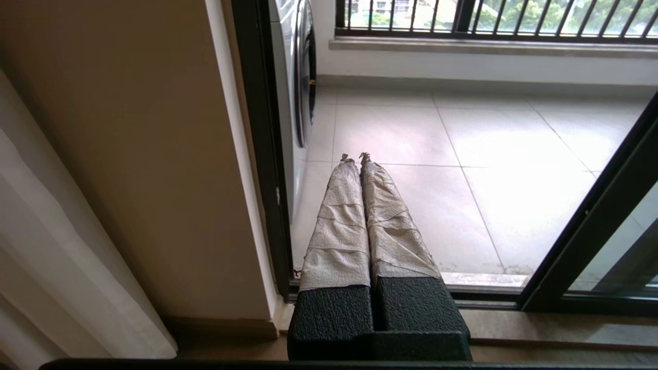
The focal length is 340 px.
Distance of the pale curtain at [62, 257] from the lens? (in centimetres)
46.5
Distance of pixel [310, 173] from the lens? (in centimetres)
146.4
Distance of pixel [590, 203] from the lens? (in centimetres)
70.1
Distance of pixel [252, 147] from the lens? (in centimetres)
58.1
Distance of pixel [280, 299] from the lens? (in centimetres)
91.1
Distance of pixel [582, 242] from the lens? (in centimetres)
75.6
